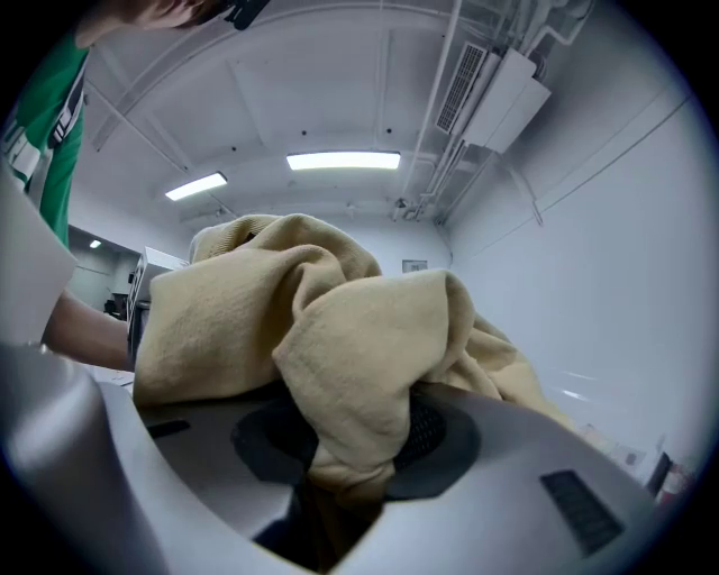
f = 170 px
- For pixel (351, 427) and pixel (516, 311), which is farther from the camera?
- Pixel (516, 311)
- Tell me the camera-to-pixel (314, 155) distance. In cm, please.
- 143.7 centimeters
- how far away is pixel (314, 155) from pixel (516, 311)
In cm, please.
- 266.0 centimeters
